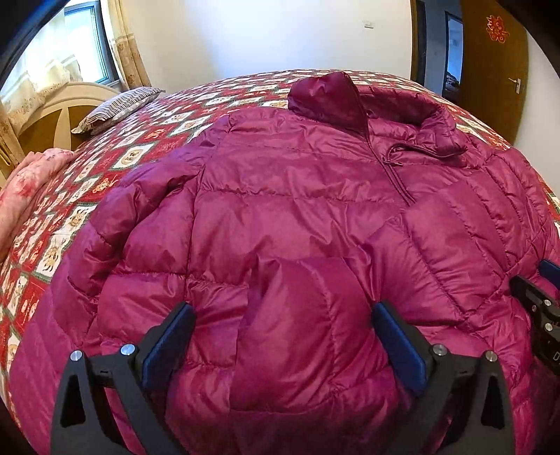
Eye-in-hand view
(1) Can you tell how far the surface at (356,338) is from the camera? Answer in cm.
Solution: In this image, the depth of the surface at (356,338) is roughly 8.2cm.
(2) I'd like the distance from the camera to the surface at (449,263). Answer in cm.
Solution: Measured from the camera, the surface at (449,263) is 9.5cm away.
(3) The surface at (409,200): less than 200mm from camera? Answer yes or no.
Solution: yes
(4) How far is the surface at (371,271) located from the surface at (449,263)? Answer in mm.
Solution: A string stretched from the surface at (371,271) to the surface at (449,263) would measure 50mm.
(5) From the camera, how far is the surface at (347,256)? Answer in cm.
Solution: Seen from the camera, the surface at (347,256) lies at a depth of 11.6cm.
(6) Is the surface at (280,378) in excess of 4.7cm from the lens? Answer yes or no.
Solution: yes
